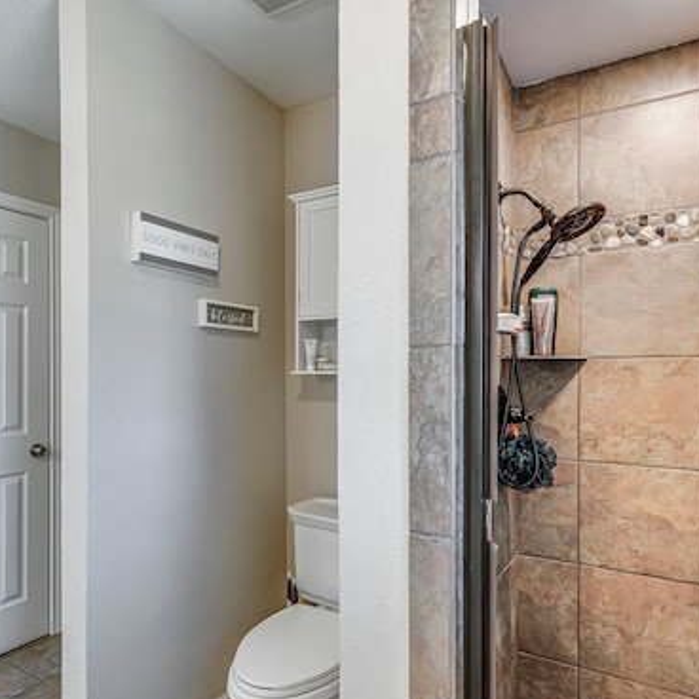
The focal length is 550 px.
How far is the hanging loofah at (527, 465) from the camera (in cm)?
154.7
